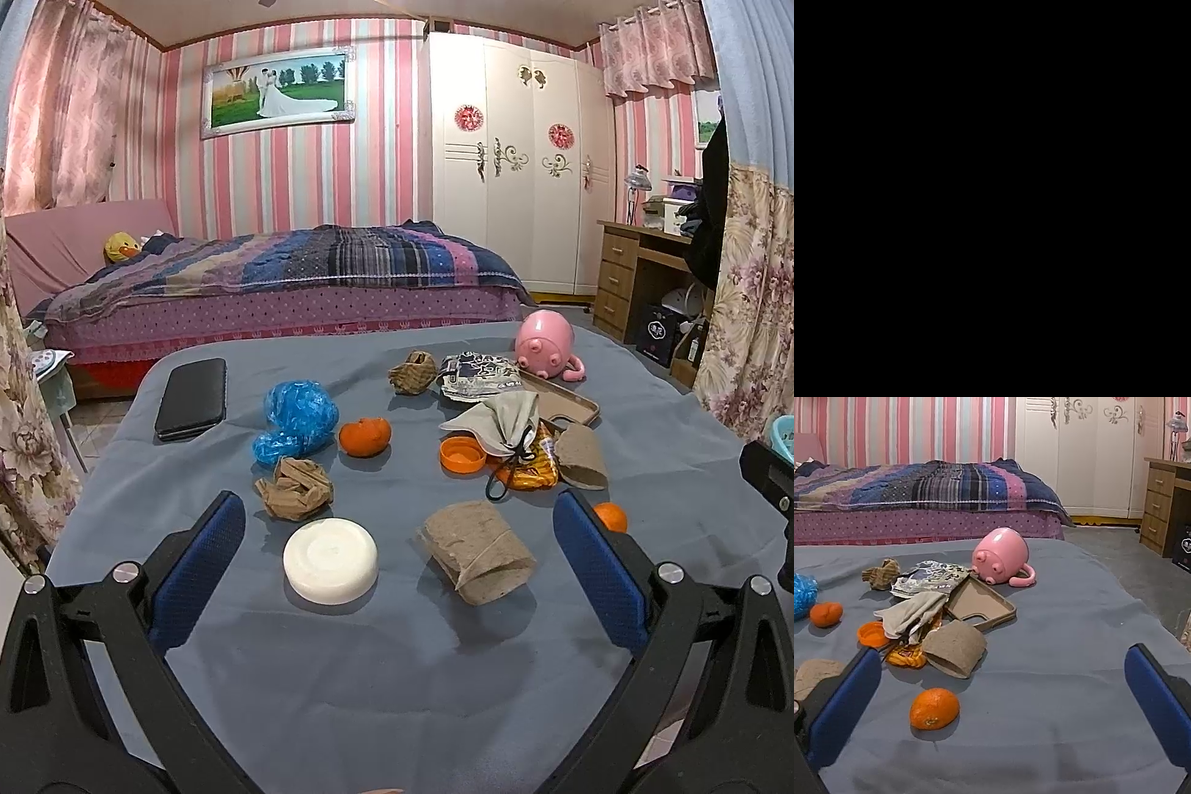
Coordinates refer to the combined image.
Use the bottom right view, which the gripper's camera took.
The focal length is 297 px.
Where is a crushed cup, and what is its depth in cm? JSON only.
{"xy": [955, 647], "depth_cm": 27.6}
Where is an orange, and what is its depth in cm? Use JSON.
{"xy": [935, 708], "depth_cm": 21.1}
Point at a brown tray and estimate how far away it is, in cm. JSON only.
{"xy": [981, 606], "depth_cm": 39.3}
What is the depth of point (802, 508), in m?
1.233
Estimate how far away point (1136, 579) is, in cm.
169.5
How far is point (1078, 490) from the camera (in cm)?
274.2
